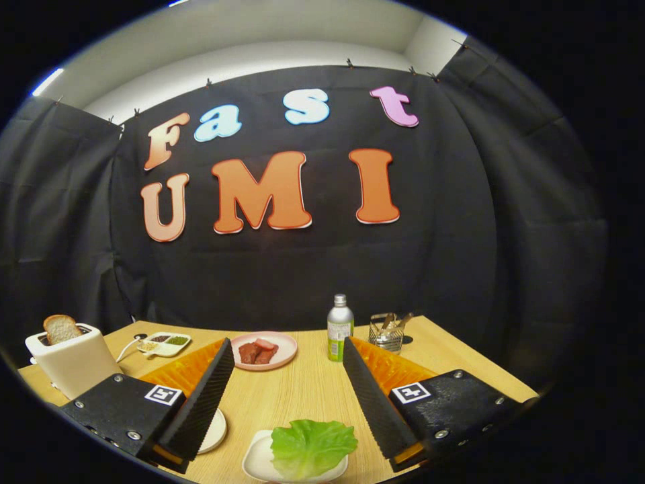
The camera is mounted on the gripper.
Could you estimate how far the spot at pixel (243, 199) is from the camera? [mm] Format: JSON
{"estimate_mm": 771}
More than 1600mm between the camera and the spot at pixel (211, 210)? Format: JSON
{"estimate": false}
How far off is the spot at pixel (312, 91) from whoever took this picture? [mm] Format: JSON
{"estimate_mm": 816}
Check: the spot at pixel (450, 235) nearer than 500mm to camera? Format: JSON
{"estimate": false}
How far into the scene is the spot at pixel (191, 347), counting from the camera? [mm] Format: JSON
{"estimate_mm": 499}
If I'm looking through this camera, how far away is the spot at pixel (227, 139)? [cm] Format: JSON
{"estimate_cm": 79.3}
